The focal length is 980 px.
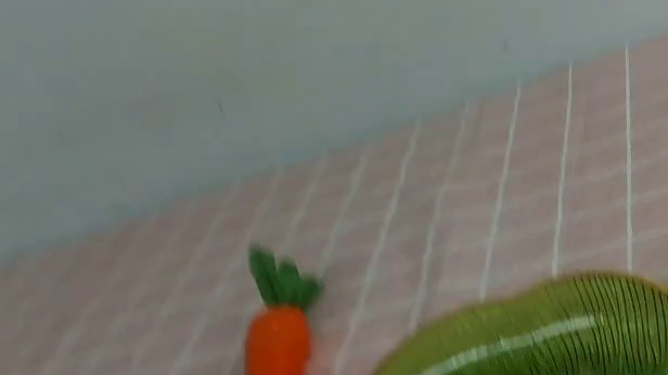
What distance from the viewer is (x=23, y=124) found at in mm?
883

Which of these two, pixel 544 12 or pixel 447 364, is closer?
pixel 447 364

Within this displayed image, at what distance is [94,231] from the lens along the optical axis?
0.974 metres

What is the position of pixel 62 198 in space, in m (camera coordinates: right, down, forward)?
(-0.239, 0.011, 0.934)

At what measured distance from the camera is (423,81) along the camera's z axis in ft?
2.627

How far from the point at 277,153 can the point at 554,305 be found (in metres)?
0.414

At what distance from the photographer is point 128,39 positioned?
0.815 metres

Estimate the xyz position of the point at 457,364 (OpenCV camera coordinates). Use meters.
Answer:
(0.063, 0.093, 0.508)

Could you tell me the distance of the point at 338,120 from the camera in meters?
0.837

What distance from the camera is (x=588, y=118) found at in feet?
2.300

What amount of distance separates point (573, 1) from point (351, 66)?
18.5cm

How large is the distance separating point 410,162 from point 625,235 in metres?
0.237

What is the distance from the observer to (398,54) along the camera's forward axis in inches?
31.00

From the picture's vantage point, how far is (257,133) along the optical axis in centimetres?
85.7

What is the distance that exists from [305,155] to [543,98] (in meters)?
0.219

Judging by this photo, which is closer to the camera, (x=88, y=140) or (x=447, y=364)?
(x=447, y=364)

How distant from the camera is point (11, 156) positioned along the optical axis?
2.980 feet

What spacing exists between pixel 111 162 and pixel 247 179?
0.117 m

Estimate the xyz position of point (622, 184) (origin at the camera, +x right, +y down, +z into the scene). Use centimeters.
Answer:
(18.5, -0.2, 61.5)

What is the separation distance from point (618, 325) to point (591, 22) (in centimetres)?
34.0

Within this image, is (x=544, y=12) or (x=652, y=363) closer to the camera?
(x=652, y=363)
